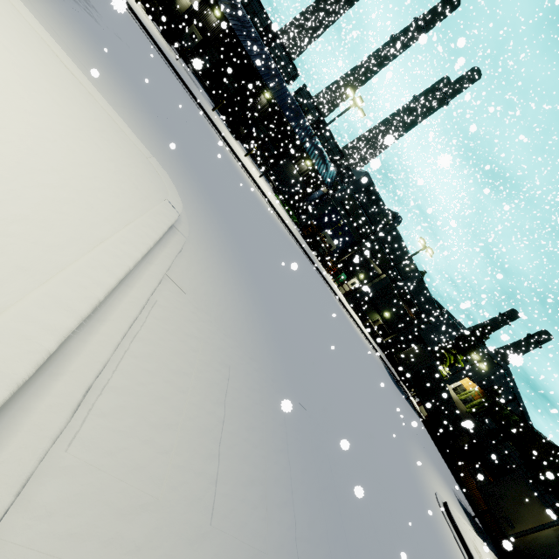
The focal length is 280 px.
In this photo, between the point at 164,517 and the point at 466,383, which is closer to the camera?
the point at 164,517

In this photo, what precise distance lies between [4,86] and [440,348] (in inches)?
1870

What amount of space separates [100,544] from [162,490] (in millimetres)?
529

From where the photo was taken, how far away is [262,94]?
34.5 meters

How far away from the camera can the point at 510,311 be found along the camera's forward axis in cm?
6316

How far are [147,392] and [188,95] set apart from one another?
19400mm

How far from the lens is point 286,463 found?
388 centimetres

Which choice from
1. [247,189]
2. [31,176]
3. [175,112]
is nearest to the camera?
[31,176]

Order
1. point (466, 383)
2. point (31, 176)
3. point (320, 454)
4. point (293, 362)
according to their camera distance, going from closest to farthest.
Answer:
point (31, 176), point (320, 454), point (293, 362), point (466, 383)

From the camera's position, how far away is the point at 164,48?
1806 cm

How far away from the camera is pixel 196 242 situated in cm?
553

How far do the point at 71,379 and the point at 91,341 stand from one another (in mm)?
369

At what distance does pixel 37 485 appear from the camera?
1.63 metres

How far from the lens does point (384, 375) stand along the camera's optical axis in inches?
925

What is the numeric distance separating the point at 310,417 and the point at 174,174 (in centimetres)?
625

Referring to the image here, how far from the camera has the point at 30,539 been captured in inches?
58.4

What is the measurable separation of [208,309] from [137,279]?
137 centimetres

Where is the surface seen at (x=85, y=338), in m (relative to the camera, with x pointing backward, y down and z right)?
(-2.30, 0.49, -1.60)

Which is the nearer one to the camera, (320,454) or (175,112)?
(320,454)

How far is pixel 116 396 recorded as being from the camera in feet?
7.67

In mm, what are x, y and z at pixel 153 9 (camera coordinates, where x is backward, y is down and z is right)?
(-22188, -21459, -10019)

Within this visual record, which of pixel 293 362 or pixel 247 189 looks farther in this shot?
pixel 247 189

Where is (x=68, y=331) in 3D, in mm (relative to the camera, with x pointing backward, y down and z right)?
(-1988, 370, -1501)
